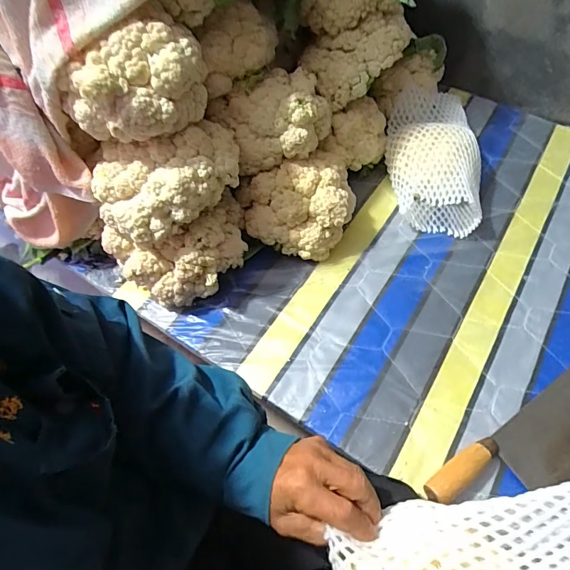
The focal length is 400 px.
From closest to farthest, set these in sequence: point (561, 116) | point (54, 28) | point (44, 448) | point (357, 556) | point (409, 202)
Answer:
point (44, 448)
point (357, 556)
point (54, 28)
point (409, 202)
point (561, 116)

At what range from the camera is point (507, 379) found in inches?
20.91

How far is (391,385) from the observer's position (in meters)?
0.526

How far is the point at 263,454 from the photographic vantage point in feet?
1.233

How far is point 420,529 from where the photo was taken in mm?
344

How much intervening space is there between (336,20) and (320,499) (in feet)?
1.943

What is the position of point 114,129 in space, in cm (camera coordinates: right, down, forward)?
(-17.9, -16.3, 42.0)

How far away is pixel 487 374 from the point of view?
535 mm

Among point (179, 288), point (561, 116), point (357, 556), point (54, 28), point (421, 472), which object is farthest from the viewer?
point (561, 116)

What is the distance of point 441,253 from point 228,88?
402 mm

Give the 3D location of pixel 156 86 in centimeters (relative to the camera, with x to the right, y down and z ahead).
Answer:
(-13.2, -20.4, 41.0)

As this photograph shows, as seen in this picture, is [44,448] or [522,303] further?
[522,303]

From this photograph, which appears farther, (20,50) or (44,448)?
(20,50)

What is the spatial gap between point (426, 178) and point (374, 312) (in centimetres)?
23.3

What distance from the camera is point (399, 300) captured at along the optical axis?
0.590m

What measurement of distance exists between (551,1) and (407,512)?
0.809 m

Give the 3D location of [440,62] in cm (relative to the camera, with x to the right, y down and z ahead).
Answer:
(26.9, -38.5, 69.3)

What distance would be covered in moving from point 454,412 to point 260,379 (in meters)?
0.252

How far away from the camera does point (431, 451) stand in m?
0.483

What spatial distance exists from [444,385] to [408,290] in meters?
0.147

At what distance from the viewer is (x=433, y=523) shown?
0.344 meters

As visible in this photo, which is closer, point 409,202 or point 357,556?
point 357,556

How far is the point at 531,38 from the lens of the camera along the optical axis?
0.709 meters
